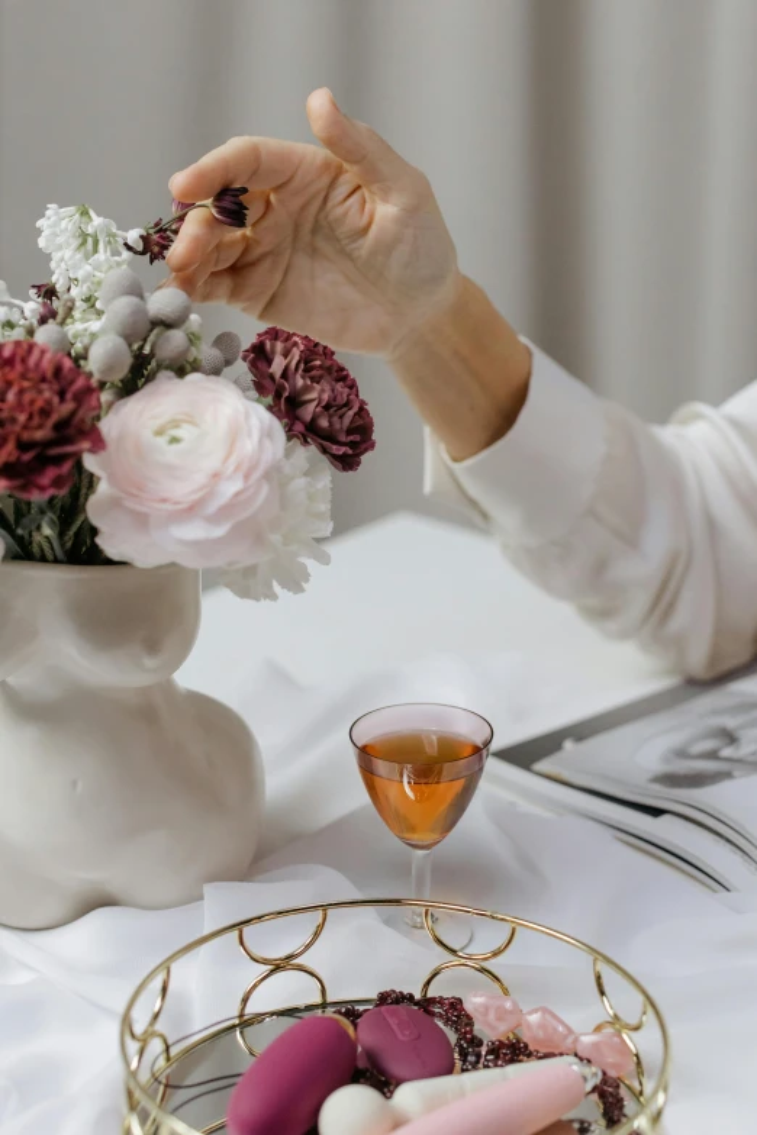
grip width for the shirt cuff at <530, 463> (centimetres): 9.5
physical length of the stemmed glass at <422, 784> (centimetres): 9.5
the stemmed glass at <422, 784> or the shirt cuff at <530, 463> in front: stemmed glass
